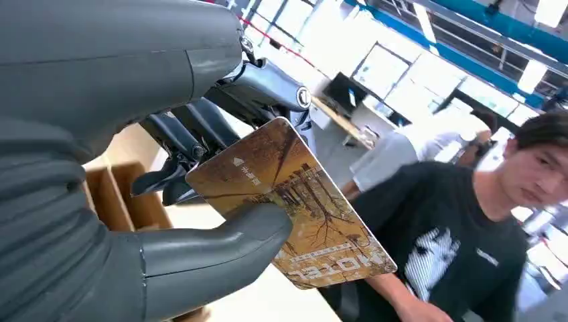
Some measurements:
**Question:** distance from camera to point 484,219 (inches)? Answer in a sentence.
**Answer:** I'd estimate 23.8 in.

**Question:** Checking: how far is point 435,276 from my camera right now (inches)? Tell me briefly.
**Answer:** Approximately 24.2 in.

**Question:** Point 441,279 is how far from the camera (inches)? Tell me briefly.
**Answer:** Approximately 24.1 in.

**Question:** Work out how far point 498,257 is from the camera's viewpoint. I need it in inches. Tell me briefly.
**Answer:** Somewhere near 23.5 in.

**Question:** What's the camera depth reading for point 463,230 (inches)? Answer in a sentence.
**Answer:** That's 23.9 in.

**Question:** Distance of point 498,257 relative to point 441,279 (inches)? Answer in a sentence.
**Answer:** The distance is about 4.9 in.

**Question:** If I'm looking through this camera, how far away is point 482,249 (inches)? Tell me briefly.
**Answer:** About 23.6 in.

